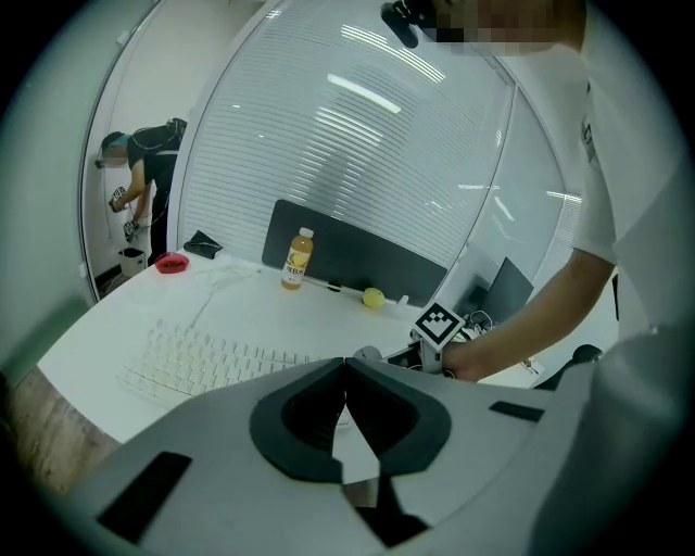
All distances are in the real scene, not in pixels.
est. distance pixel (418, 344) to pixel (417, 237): 0.518 meters
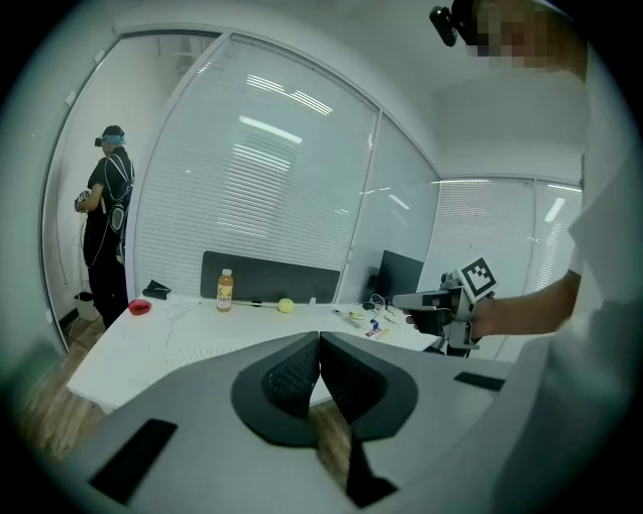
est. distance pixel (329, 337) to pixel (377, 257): 1.147 meters
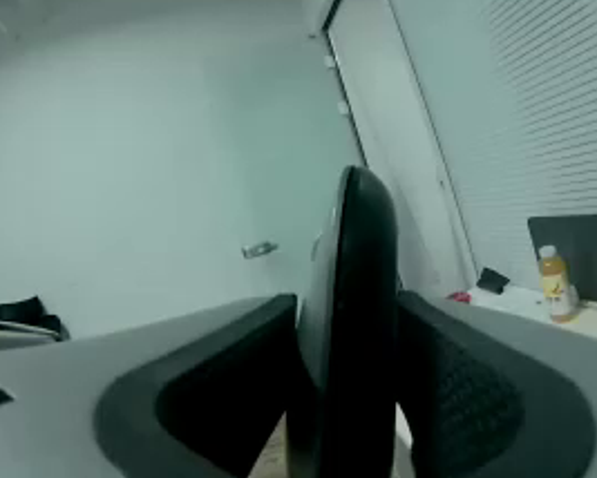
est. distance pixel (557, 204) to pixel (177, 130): 2.066 meters
